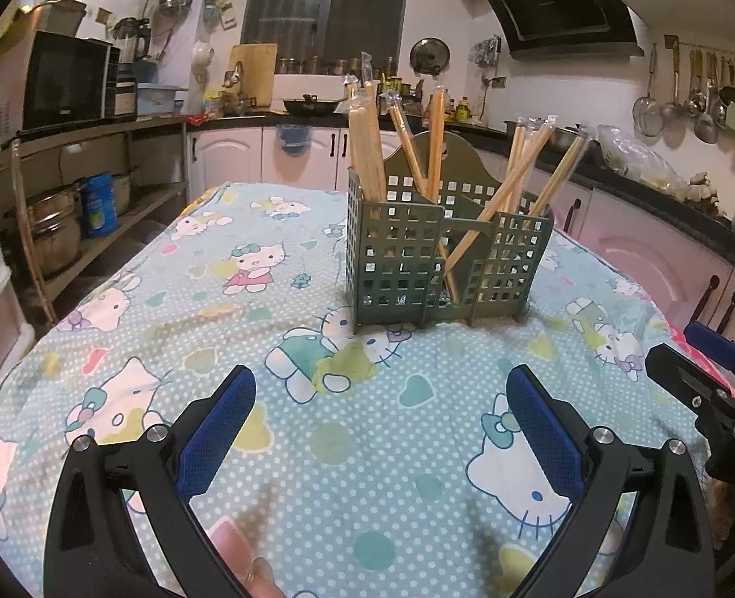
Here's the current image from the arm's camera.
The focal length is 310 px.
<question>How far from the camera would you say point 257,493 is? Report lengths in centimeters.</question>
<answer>12.9cm.</answer>
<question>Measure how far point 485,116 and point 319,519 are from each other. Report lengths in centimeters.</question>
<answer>I'd say 216.2cm.</answer>
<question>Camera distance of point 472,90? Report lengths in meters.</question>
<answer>Looks like 1.739m.</answer>
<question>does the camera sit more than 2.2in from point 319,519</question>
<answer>yes</answer>
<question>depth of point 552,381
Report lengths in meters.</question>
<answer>I'd say 0.211m.</answer>
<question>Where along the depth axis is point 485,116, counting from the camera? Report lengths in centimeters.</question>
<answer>Roughly 166.4cm from the viewpoint.</answer>
